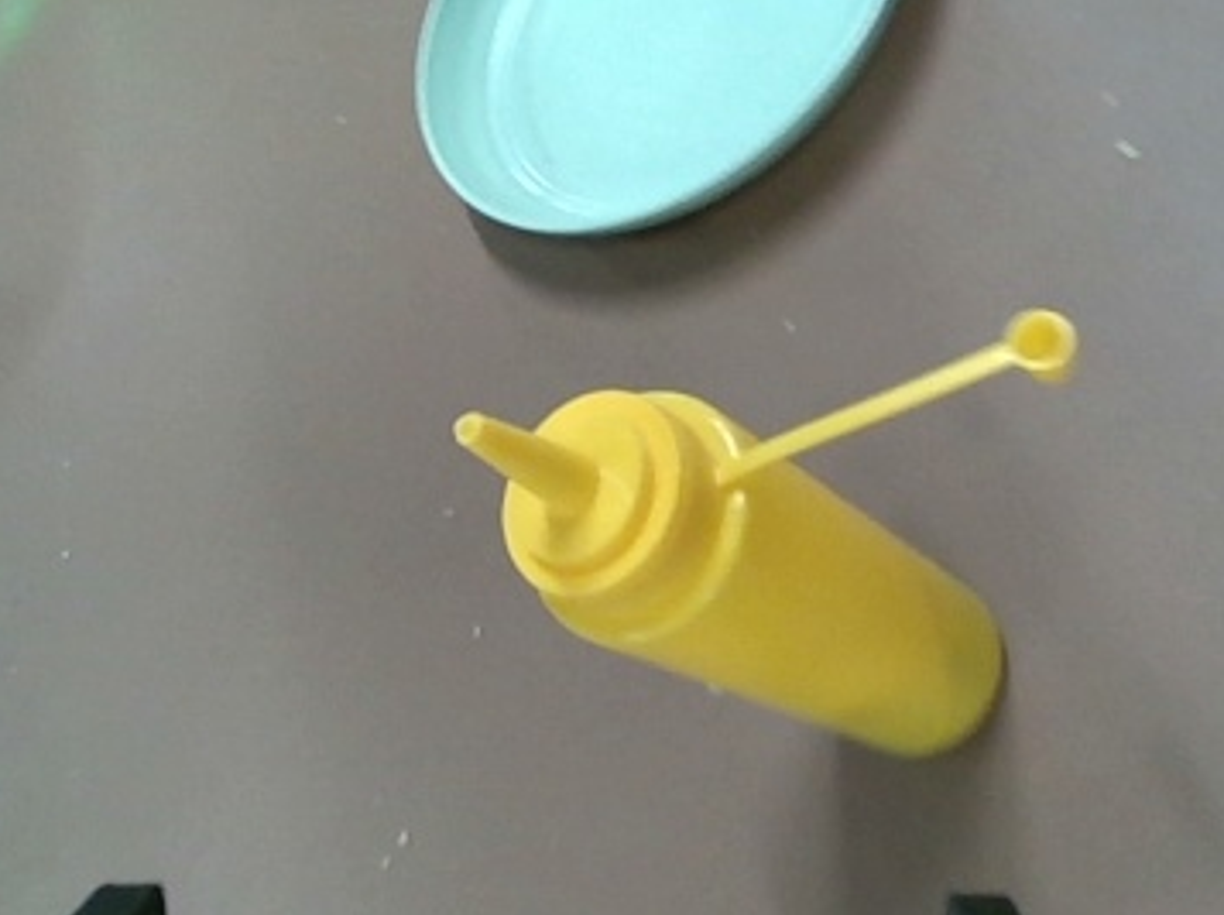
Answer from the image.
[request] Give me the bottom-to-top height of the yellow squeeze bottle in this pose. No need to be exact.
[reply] Roughly 16 cm
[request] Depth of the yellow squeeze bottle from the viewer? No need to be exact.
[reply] Roughly 22 cm
